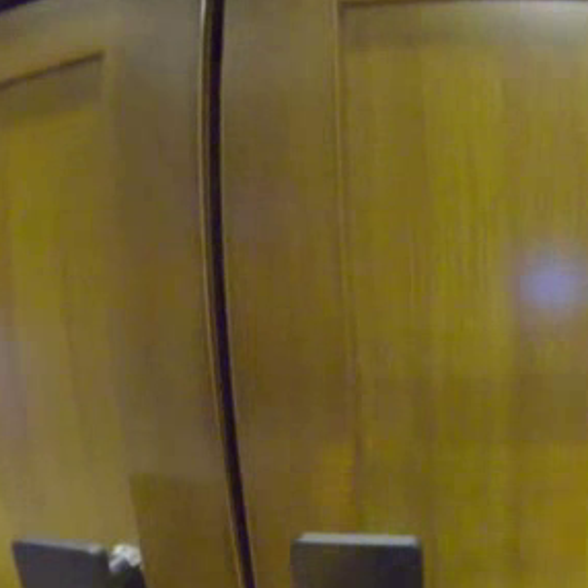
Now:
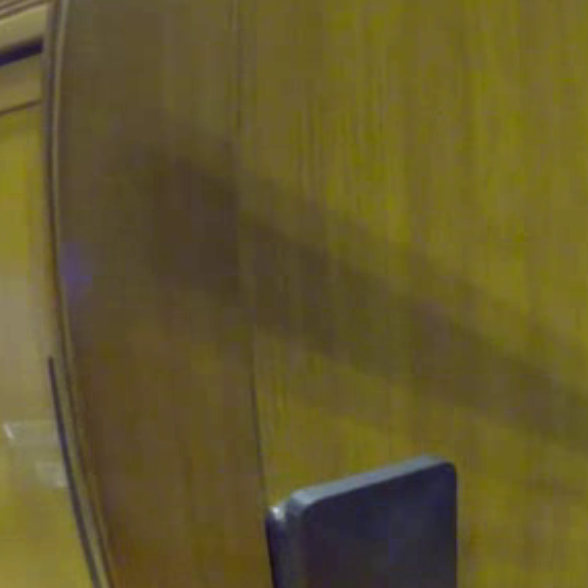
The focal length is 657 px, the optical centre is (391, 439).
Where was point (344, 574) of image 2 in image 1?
moved
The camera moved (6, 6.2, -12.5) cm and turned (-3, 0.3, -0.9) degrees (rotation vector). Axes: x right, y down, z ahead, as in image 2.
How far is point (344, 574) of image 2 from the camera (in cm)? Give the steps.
In image 1: it moved, so can't triangulate
Estimated depth ≈ 10.8 cm
